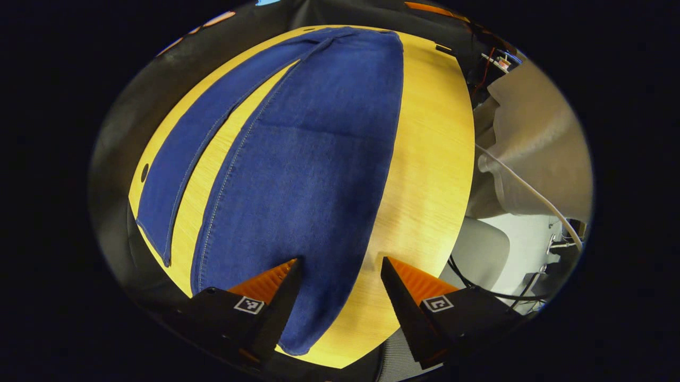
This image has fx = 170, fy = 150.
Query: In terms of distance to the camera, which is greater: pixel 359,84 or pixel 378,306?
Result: Pixel 359,84, by depth.
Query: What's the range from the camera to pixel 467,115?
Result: Roughly 18.3 cm from the viewpoint.
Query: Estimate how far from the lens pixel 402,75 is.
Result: Somewhere near 20.4 cm.
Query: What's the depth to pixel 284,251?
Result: That's 15.1 cm.
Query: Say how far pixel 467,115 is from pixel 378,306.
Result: About 32.4 cm, straight-line.
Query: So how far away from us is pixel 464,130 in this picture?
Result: The camera is 17.7 cm from pixel 464,130.
